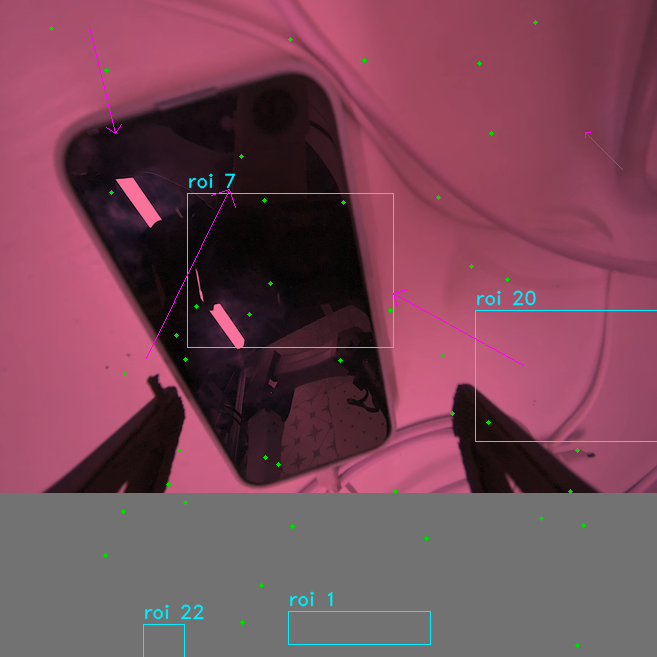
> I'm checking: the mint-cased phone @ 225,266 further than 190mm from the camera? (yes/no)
No.
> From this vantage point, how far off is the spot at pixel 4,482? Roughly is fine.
111mm.
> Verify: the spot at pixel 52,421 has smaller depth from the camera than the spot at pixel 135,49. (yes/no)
No.
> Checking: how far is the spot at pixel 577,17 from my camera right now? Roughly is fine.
87mm.
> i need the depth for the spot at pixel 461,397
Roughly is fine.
94mm.
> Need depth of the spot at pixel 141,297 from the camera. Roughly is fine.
91mm.
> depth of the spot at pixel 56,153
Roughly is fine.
74mm.
